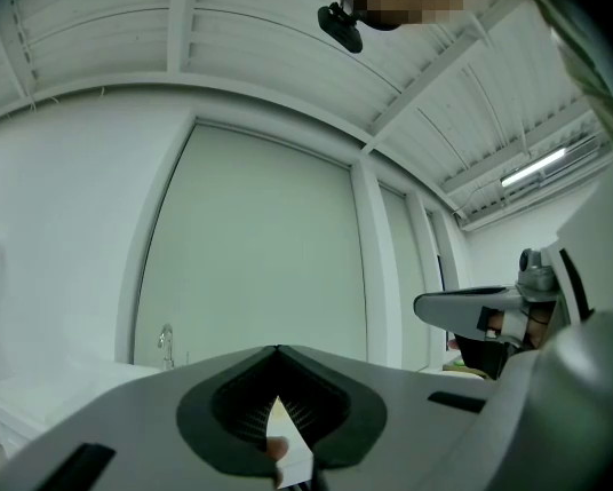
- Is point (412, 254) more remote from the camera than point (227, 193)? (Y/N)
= Y
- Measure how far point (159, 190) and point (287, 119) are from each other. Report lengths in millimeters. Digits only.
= 1123
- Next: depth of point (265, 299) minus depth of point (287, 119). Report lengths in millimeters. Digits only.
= -383
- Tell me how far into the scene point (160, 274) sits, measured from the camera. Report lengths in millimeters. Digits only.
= 666
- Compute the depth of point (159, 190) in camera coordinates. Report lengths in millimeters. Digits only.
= 743
